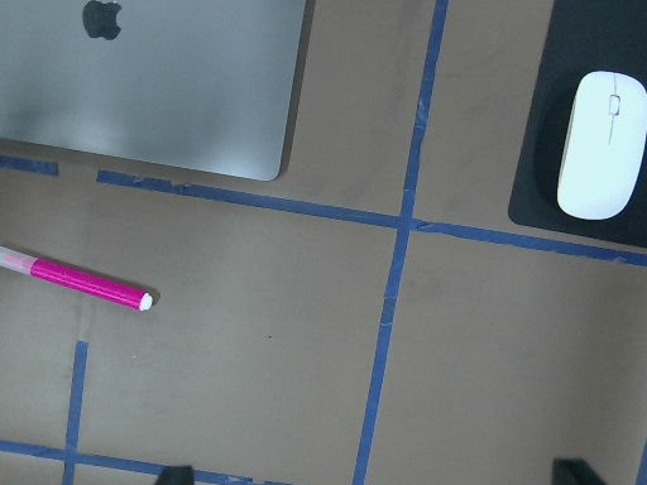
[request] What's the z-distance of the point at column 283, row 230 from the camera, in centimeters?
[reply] Looks like 47.2 cm.
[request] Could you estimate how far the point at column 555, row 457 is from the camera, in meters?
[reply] 0.487 m.
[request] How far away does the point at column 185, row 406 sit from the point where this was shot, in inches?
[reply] Close to 19.2 in.
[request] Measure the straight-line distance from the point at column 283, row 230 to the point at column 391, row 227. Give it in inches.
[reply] The distance is about 3.4 in.
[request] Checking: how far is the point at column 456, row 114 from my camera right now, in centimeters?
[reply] Around 46.2 cm.
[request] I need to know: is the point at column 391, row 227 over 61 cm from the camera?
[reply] No
